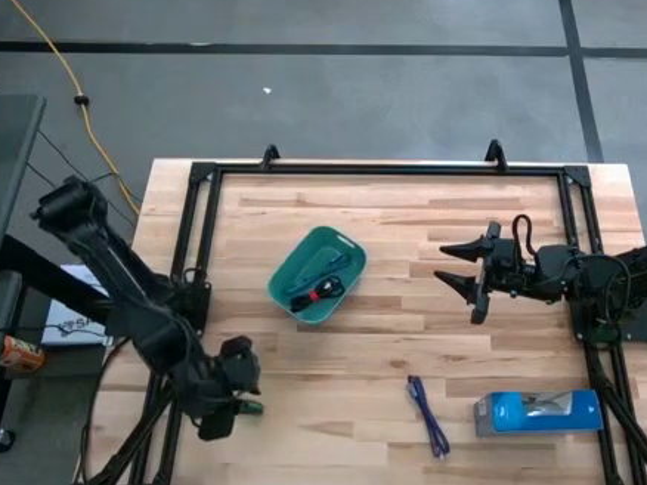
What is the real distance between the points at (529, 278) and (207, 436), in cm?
58.9
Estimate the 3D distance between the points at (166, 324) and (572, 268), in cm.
61.9
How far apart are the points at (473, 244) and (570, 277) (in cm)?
17.8
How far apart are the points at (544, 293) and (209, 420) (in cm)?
59.5
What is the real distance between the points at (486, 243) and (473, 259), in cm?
4.5
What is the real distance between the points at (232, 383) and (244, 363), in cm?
3.8
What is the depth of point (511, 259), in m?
0.730
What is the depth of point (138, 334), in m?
0.702
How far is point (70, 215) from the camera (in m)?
0.721
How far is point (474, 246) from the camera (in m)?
0.815
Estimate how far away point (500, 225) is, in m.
0.828
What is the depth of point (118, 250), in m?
0.803
